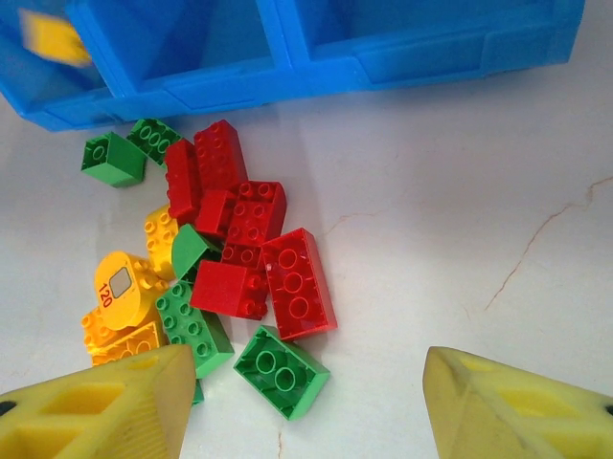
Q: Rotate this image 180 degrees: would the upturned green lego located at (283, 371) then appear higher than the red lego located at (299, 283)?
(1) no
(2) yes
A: (2) yes
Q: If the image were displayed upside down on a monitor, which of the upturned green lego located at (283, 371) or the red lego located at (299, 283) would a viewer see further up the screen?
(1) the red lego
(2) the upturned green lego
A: (2) the upturned green lego
